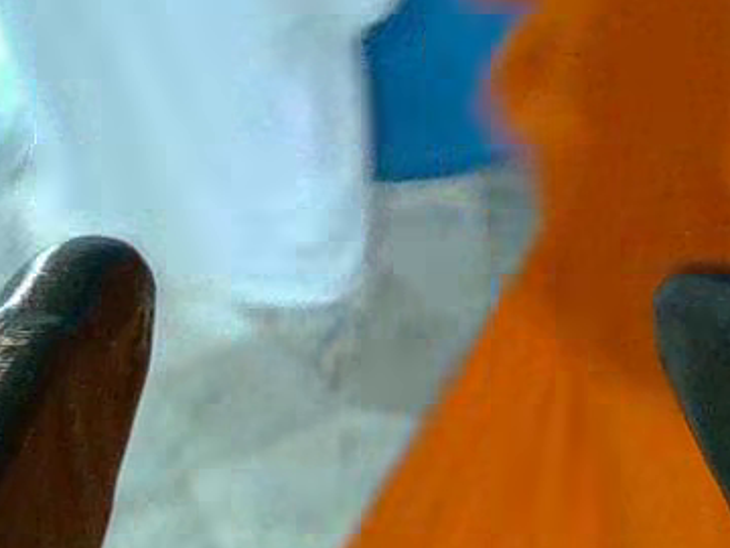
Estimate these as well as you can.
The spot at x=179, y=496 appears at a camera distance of 79 cm.
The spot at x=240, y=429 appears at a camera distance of 82 cm.
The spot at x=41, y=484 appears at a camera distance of 7 cm.
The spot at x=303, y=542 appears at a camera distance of 75 cm.
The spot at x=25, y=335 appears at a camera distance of 7 cm.
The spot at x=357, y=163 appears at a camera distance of 79 cm.
